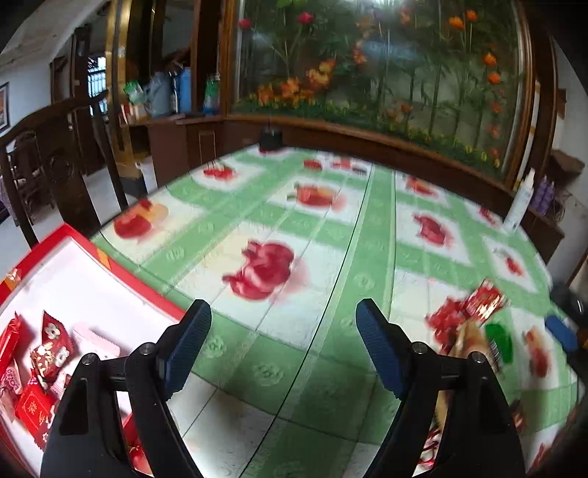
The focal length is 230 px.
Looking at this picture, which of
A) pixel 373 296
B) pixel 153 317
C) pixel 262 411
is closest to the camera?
pixel 262 411

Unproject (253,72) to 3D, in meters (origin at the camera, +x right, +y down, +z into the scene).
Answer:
(-0.179, -1.014, 1.082)

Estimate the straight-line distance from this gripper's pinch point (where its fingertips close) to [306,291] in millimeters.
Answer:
86

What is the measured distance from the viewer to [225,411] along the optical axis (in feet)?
0.393

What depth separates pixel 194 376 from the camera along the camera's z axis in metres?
0.137

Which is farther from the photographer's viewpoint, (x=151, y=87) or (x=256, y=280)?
(x=151, y=87)

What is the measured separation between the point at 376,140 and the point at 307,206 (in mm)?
915

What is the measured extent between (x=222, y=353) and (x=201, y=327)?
7.5 cm

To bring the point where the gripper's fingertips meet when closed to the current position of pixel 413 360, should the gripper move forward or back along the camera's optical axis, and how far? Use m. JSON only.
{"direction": "back", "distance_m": 0.066}

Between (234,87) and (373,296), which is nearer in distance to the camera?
(373,296)

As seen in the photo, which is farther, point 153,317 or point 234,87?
point 234,87

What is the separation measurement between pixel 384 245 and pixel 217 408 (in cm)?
26.0

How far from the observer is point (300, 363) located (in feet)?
0.508

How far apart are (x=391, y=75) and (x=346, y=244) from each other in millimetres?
1150

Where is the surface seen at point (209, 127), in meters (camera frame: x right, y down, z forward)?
(-0.456, -0.713, 1.235)

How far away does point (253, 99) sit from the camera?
1.176m

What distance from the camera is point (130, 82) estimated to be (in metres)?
1.170

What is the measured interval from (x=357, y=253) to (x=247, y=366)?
0.581 feet

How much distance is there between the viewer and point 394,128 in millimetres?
996

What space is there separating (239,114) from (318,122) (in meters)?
0.500

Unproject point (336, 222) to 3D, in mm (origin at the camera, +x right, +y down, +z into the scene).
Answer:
(76, -27, 310)

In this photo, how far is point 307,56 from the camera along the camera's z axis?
3.008 feet

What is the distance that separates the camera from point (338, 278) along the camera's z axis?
0.741ft

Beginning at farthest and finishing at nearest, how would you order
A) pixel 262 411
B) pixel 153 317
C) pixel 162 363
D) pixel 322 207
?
pixel 322 207 > pixel 153 317 > pixel 262 411 > pixel 162 363

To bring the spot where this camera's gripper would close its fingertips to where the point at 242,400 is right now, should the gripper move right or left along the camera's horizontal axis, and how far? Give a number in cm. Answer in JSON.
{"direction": "left", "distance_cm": 2.8}

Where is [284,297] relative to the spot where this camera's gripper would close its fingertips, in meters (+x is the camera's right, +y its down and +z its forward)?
(0.002, 0.017, 0.074)

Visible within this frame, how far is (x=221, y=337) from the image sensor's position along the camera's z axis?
16.7cm
